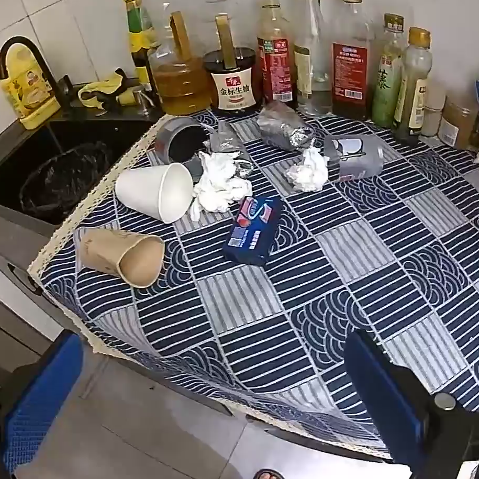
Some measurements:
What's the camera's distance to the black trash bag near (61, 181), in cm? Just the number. 77.9
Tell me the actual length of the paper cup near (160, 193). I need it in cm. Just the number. 10.3
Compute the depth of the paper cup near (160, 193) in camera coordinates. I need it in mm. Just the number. 399
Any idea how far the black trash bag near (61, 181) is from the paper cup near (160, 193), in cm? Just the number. 51.1
